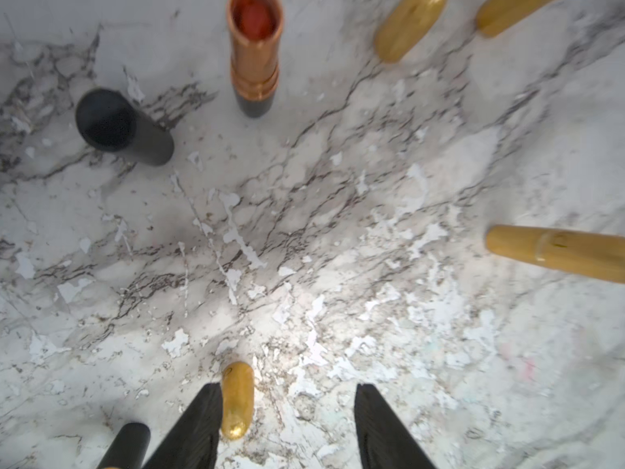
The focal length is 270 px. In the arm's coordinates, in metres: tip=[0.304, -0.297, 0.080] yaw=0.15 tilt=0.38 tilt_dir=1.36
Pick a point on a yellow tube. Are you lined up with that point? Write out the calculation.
Yellow tube: at (237, 375)
Where the gripper would land: (270, 320)
Error right in the picture ~ -0.020 m
Error up in the picture ~ -0.025 m
Picture right, in the arm's axes = (cos(yaw), sin(yaw)) = (cos(0.15), sin(0.15)) = (0.989, 0.149)
Picture up, in the arm's axes = (-sin(yaw), cos(yaw)) = (-0.149, 0.989)
Move = error right * picture right + error up * picture up = -0.020 * (0.989, 0.149) + (-0.025) * (-0.149, 0.989) = (-0.016, -0.028) m
New position = tip + move = (0.304, -0.297) + (-0.016, -0.028) = (0.288, -0.325) m
Length of the move = sqrt((-0.016)**2 + (-0.028)**2) = 0.032 m
Lined up (within 0.02 m)? 0.032 >= 0.02, so no
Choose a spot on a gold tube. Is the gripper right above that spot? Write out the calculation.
Gold tube: at (523, 245)
Where the gripper would land: (270, 320)
Error right in the picture ~ 0.132 m
Error up in the picture ~ 0.042 m
Picture right, in the arm's axes = (cos(yaw), sin(yaw)) = (cos(0.15), sin(0.15)) = (0.989, 0.149)
Picture up, in the arm's axes = (-sin(yaw), cos(yaw)) = (-0.149, 0.989)
Move = error right * picture right + error up * picture up = 0.132 * (0.989, 0.149) + 0.042 * (-0.149, 0.989) = (0.124, 0.061) m
New position = tip + move = (0.304, -0.297) + (0.124, 0.061) = (0.428, -0.236) m
Length of the move = sqrt(0.124**2 + 0.061**2) = 0.138 m
Lined up (within 0.02 m)? 0.138 >= 0.02, so no
